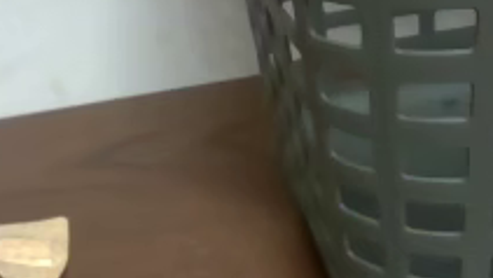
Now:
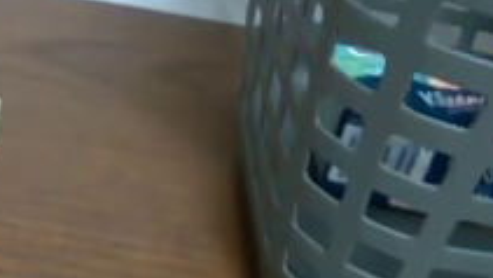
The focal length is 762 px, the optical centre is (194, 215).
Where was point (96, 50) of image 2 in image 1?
[142, 142]
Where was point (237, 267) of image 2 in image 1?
out of view
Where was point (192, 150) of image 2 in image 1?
[253, 207]
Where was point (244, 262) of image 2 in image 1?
out of view
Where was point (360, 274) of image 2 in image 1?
out of view
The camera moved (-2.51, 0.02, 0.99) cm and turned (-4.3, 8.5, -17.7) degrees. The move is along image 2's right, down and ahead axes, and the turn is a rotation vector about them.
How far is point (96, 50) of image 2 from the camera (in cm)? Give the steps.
Same point in image 1: (142, 142)
Lens distortion: small
With the camera's turn undone = (142, 142) rotated by (4.3, -8.5, 17.7) degrees = (62, 52)
Shift in x = 62 - 96 = -34 px
Pixels from centre = 62 - 194 = -132 px
Depth = (focal length * move right - pixels from centre * move ahead) / shift = (762 * (-2.51) - (-132) * 0.99) / (-34) = (-1912.62 - (-130.68)) / (-34) = -1781.94 / (-34) = 52.4 cm
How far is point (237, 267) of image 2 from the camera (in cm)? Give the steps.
Same point in image 1: out of view, so can't triangulate
Depth by eye ~ 37.1 cm
